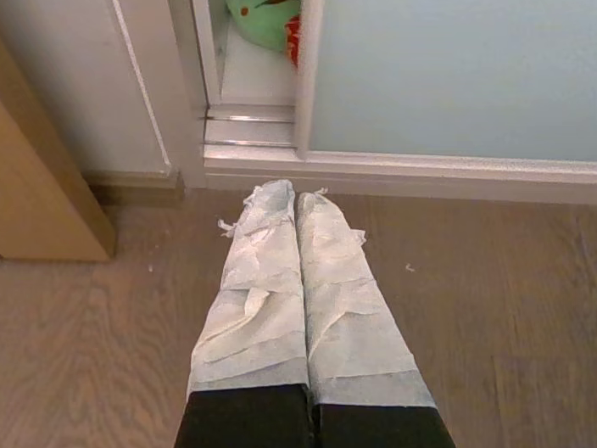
Operator: Give a pixel on a door, and its distance along the optical axis in inches.
Robot: x=543, y=42, 23 in
Operator: Point to the green plush toy.
Robot: x=264, y=8
Operator: Is it more than 14 in from the camera to the point at x=509, y=155?
Robot: Yes.
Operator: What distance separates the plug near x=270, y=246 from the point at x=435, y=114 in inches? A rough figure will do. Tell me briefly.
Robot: There isn't a plug in this view.
